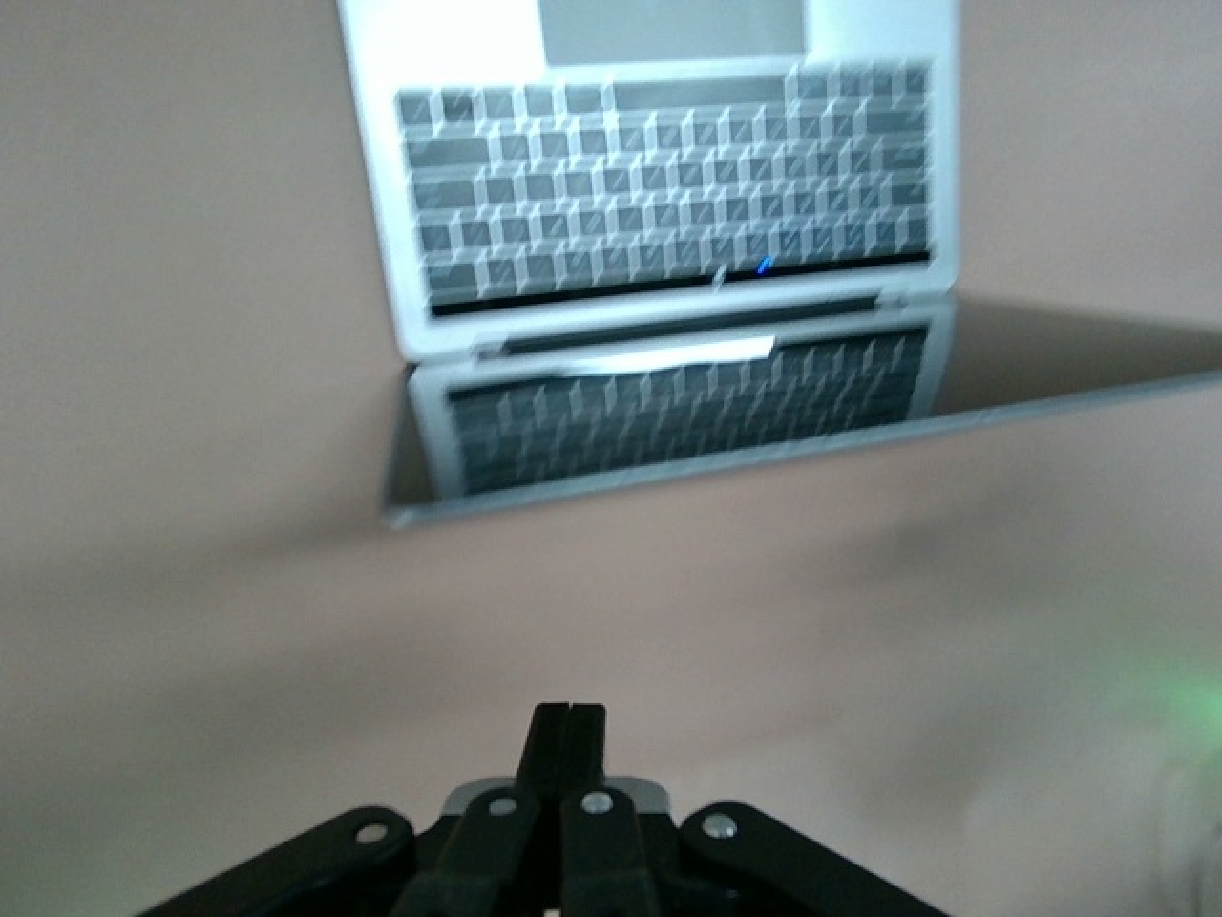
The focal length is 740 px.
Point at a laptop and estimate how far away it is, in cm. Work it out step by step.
Location: (669, 218)
Edge pixels: (382, 254), (957, 254)
Size in pixels = 957 − 382 = 575 px
Real size ≈ 30.5 cm
Depth = focal length × real size / size in pixels = 740 × 30.5 / 575 = 39.3 cm
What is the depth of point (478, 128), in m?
0.338
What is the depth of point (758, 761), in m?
0.458
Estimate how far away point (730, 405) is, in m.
0.238
